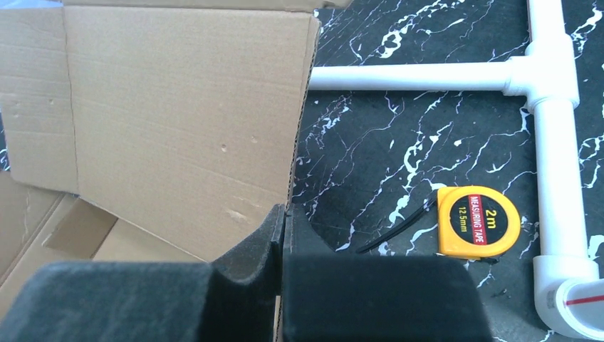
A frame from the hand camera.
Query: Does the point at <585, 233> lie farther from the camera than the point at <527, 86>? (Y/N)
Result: N.
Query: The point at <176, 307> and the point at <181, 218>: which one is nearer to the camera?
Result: point at <176, 307>
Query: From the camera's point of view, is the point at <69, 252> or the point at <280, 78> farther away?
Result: point at <69, 252>
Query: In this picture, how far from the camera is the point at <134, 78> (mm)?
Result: 210
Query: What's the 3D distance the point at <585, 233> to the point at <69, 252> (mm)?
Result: 455
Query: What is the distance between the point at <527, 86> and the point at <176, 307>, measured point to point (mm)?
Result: 324
